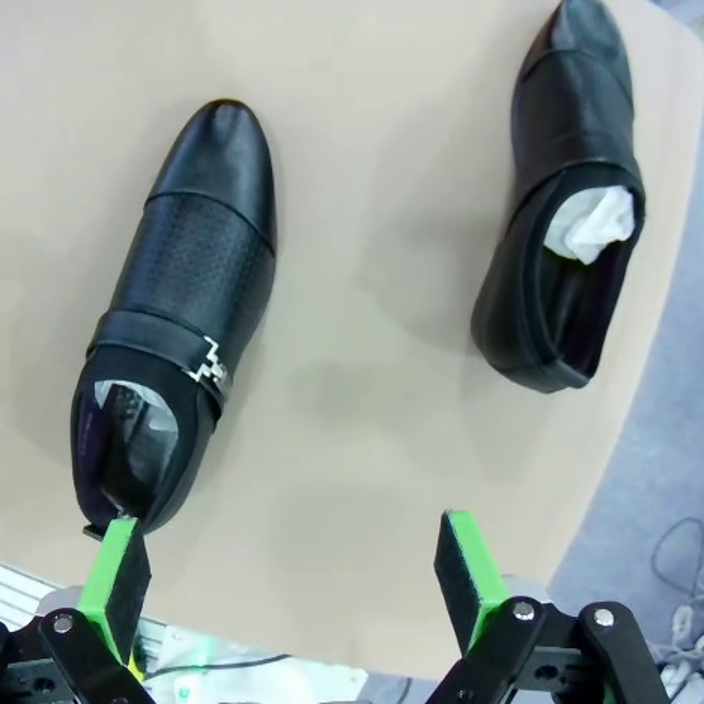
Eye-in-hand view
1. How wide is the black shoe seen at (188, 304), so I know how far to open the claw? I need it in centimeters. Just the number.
8.3
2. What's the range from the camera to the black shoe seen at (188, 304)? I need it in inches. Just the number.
11.4
